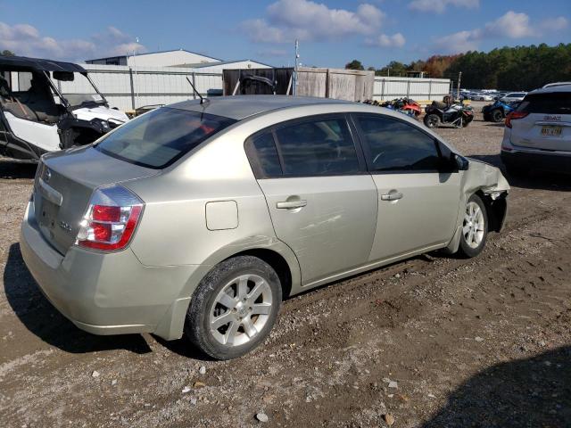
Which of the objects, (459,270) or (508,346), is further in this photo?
(459,270)

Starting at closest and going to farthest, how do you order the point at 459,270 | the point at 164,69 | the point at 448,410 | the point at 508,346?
the point at 448,410, the point at 508,346, the point at 459,270, the point at 164,69

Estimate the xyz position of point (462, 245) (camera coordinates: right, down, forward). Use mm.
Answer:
(1799, 322, 4867)

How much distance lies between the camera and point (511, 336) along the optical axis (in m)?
3.60

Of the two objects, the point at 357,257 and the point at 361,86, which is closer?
the point at 357,257

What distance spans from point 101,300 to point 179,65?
170ft

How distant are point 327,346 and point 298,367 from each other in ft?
1.12

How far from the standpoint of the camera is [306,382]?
3.00m

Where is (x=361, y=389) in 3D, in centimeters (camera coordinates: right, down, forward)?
(47, 108, 296)

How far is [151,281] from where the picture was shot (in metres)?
2.73

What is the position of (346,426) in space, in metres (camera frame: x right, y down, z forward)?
(0.34, 1.17, 2.64)

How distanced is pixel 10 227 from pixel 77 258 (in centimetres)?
358

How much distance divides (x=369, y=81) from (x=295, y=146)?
2179 cm

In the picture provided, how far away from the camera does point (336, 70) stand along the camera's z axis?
70.0ft

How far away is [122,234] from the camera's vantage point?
8.61 ft

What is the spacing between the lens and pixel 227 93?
22078 millimetres

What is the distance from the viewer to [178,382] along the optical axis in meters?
2.97

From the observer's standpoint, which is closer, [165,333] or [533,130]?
[165,333]

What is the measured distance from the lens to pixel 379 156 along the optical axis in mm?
3867

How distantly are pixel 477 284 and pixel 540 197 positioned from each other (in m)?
4.28

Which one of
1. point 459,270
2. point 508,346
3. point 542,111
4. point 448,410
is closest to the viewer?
point 448,410

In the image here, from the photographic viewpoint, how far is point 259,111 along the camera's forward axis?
3422 millimetres

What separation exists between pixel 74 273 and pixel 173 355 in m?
0.94
